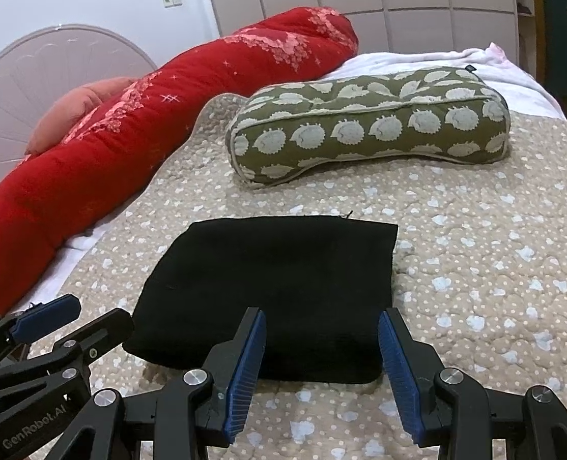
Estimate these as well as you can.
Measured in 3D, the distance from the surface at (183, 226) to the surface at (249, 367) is 37.2 cm.
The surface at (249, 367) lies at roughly 9.5 cm from the camera.
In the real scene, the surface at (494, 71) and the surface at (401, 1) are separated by 116.7 cm, point to point.
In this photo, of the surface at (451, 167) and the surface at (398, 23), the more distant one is the surface at (398, 23).
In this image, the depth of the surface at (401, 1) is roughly 147.4 cm.
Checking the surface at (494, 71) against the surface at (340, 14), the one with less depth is the surface at (494, 71).
